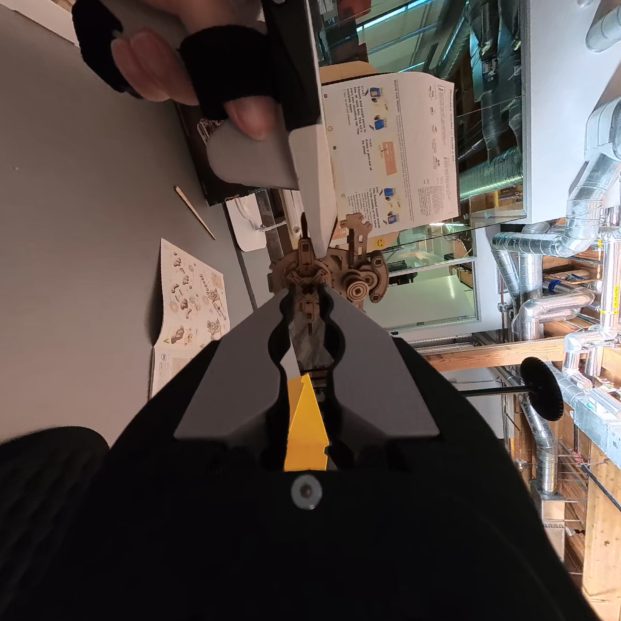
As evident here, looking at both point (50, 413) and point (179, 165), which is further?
point (179, 165)

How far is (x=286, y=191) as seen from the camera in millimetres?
485

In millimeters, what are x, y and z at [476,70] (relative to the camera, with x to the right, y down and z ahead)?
(2169, -3135, 3396)

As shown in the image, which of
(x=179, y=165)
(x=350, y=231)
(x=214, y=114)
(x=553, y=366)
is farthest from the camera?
(x=553, y=366)

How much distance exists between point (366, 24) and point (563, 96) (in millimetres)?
3419

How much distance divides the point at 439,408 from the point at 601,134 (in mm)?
3171

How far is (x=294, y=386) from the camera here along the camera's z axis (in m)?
0.530

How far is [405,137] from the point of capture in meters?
0.514

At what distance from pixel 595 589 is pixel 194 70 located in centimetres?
648.4

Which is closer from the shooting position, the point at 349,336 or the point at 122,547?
the point at 122,547

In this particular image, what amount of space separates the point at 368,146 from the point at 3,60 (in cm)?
48.1

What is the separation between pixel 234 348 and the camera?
0.091m

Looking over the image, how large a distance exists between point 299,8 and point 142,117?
1.288 ft

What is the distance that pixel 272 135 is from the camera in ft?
0.390

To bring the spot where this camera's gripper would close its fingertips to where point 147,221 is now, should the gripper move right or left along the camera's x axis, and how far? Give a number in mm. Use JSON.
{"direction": "left", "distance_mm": 211}

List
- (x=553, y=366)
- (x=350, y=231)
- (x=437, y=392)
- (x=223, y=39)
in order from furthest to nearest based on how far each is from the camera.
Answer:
(x=553, y=366)
(x=350, y=231)
(x=223, y=39)
(x=437, y=392)

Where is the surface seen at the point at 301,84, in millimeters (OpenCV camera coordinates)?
(-3, -85, 99)

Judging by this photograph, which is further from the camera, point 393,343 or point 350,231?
point 350,231

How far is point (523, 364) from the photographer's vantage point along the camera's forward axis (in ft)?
6.014

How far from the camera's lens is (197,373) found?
0.081 meters

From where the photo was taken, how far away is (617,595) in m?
3.480

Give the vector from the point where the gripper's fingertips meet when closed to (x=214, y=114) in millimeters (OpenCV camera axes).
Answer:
(-41, -74, -37)

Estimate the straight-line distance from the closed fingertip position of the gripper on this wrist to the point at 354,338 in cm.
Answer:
6.5

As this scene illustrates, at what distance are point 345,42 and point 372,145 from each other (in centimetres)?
420.3

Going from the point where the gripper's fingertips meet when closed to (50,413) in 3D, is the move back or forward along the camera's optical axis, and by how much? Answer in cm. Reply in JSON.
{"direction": "forward", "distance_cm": 6.2}

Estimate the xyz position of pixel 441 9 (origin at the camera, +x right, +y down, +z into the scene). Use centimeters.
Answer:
(207.1, -474.1, 410.4)

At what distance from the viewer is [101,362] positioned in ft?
0.850
